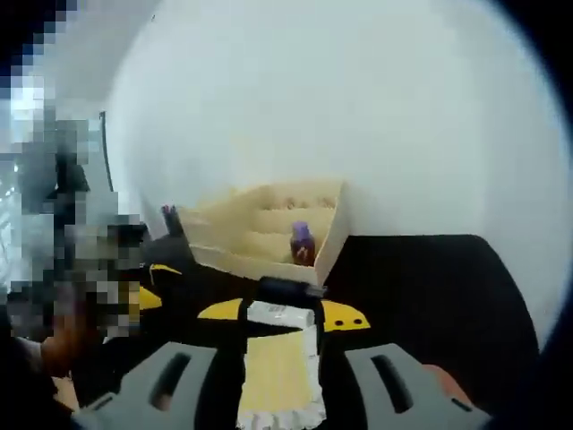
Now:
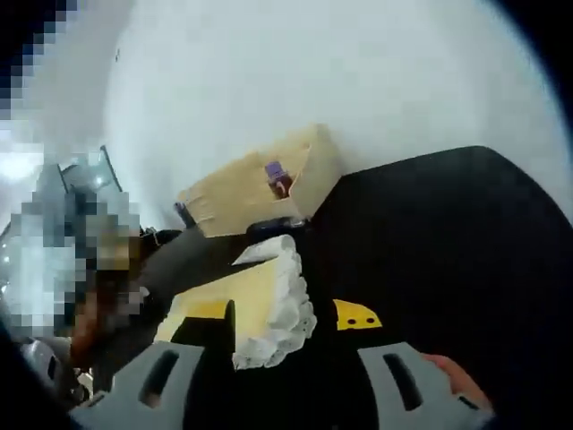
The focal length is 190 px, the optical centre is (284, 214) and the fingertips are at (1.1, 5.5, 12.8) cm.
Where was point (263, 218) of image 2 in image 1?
[277, 274]
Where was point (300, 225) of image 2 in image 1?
[317, 296]
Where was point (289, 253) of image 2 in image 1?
[314, 335]
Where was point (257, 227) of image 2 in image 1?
[269, 284]
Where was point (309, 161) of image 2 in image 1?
[332, 227]
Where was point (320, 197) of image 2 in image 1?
[333, 261]
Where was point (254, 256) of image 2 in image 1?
[269, 319]
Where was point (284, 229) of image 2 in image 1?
[302, 298]
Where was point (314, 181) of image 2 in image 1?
[332, 246]
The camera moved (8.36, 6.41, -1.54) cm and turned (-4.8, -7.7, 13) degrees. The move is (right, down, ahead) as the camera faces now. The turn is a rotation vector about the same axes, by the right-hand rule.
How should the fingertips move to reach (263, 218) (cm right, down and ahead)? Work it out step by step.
In image 1: (277, 274)
Lens distortion: small
Without the rotation = (277, 274) rotated by (4.8, 7.7, -13) degrees = (314, 255)
Shift in x = 314 - 263 = 51 px
Pixels from centre = 314 - 284 = 30 px
Depth = (focal length · move right - pixels from centre · move ahead) / shift = (190 · 8.36 - 30 · (-1.54)) / 51 = (1588.4 - (-46.2)) / 51 = 1634.6 / 51 = 32.1 cm
Right of the camera = (x - centre x) · depth / focal length = (263 - 284) · 32.1 / 190 = -3.5 cm
Down from the camera = (y - centre y) · depth / focal length = (218 - 214) · 32.1 / 190 = 0.7 cm
Offset = (right, down, depth) - fingertips = (-3.5, 0.7, 32.1) - (1.1, 5.5, 12.8) = (-4.6, -4.8, 19.3) cm
Is that point where the fingertips would close? no
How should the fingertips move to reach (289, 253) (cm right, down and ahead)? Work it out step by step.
In image 1: (314, 335)
Lens distortion: too large to triangulate
Depth by eye ≈ 20.4 cm
Right of the camera = (x - centre x) · depth / focal length = (289 - 284) · 20.4 / 190 = 0.5 cm
Down from the camera = (y - centre y) · depth / focal length = (253 - 214) · 20.4 / 190 = 4.2 cm
Offset = (right, down, depth) - fingertips = (0.5, 4.2, 20.4) - (1.1, 5.5, 12.8) = (-0.6, -1.3, 7.6) cm
Is that point where the fingertips would close? no
